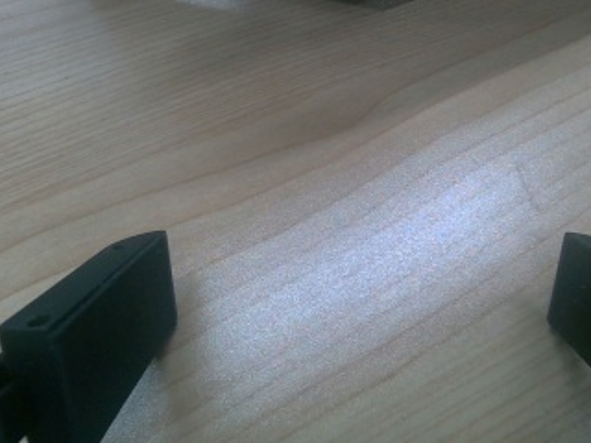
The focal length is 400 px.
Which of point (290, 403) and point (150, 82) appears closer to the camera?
point (290, 403)

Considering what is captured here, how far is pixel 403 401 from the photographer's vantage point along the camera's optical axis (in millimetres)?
96

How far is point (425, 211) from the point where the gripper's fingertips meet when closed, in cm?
2.4

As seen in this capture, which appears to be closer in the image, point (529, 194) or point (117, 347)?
point (117, 347)

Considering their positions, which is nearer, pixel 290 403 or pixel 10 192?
pixel 290 403

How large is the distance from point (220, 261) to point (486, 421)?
8.0 centimetres

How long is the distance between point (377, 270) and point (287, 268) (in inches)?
1.00

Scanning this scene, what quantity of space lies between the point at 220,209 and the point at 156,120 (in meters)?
0.043

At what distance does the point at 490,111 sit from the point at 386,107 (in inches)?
1.40

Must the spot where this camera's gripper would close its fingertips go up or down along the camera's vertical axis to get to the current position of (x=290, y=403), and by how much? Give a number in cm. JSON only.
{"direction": "down", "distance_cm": 3.6}

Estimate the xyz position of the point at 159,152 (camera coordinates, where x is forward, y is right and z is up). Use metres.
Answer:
(0.135, -0.044, 0.023)

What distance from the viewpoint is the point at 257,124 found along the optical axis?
0.453ft

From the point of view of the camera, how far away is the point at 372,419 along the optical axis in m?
0.095

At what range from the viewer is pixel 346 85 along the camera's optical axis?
14.3 centimetres

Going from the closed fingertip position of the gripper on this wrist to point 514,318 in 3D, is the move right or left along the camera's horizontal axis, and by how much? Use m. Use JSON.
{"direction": "right", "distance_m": 0.039}

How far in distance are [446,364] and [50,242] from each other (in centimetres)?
11.6

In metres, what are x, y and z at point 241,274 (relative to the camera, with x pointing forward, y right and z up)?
(0.115, -0.015, -0.015)

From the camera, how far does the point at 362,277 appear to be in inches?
4.38

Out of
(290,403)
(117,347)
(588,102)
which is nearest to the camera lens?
(117,347)

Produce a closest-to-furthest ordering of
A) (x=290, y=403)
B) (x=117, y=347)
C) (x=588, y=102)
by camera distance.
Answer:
(x=117, y=347), (x=290, y=403), (x=588, y=102)

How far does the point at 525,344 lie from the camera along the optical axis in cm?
9.7

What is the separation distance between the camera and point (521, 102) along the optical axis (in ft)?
0.441

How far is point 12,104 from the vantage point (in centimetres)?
15.1

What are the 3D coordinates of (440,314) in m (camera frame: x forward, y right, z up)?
(0.105, 0.039, -0.025)

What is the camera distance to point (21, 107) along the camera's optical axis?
15.0 cm

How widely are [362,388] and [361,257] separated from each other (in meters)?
0.035

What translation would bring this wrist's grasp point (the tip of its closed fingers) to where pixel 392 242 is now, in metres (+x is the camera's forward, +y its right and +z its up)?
(0.003, 0.010, 0.002)
